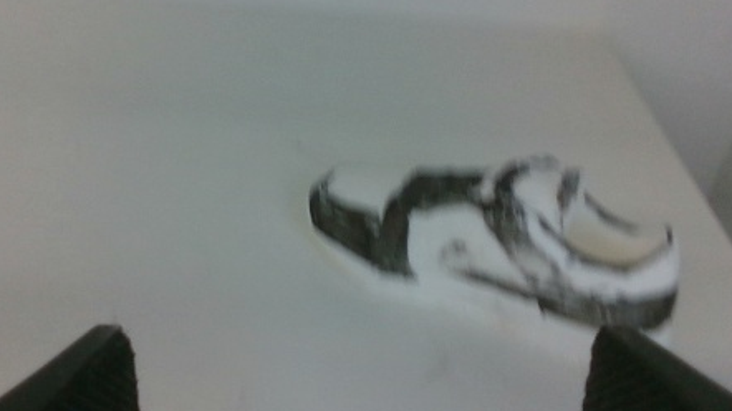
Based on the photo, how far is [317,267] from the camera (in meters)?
0.36

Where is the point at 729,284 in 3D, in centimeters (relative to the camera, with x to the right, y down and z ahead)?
(17.6, 3.8, 38.0)

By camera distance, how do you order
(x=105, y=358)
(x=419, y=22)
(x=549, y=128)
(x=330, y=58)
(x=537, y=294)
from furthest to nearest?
(x=419, y=22) → (x=330, y=58) → (x=549, y=128) → (x=537, y=294) → (x=105, y=358)

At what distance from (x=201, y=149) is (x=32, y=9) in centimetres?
26.0

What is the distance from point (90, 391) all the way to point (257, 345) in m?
0.22

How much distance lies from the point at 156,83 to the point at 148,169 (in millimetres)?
111

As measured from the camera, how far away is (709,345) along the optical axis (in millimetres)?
341

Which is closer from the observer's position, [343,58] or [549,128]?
[549,128]

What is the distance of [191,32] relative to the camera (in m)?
0.58

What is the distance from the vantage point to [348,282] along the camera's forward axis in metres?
0.35

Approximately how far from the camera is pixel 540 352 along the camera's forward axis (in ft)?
1.05

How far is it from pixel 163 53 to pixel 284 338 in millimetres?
300

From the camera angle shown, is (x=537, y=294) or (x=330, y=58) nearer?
(x=537, y=294)

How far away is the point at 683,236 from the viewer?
0.41 m

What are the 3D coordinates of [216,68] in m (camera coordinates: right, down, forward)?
(-0.107, -0.098, 0.526)

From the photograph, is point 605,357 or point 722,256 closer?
point 605,357

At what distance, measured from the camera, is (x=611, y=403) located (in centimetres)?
11.1

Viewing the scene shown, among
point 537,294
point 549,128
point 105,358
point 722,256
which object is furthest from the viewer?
point 549,128

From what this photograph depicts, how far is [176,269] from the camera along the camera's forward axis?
0.35 metres

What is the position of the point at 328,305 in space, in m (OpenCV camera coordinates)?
(-0.017, 0.045, 0.336)

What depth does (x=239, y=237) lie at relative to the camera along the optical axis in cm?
36.9

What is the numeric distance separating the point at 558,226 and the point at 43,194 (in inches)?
10.33

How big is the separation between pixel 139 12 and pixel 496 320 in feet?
1.37
